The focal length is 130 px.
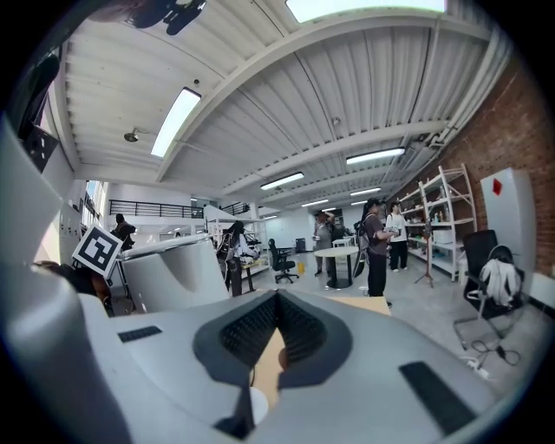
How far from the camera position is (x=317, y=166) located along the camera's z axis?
126.99 inches

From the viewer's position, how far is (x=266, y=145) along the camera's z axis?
2.192 meters

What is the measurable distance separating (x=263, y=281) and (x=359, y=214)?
4421 mm

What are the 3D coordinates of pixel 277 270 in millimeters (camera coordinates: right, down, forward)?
(-40, 1190, 3262)

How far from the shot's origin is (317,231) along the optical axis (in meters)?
3.185

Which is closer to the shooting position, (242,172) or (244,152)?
(244,152)

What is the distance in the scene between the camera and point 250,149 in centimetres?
224.3

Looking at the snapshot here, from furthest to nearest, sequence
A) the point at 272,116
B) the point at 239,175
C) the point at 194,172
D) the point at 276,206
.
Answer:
the point at 276,206 > the point at 239,175 > the point at 194,172 > the point at 272,116

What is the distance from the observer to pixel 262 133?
1.866m

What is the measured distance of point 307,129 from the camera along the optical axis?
1.877 meters

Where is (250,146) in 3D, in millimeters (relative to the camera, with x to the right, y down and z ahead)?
(-535, -1405, 2168)

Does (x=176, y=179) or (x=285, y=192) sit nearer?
(x=176, y=179)

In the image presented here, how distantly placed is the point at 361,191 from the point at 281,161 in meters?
3.490

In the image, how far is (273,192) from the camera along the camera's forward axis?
4.756 meters

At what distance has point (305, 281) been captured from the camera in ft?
9.904

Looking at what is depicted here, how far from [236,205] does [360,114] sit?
19.501 ft

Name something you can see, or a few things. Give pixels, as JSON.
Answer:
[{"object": "toilet", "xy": [173, 272]}]

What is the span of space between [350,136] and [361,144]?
243 mm
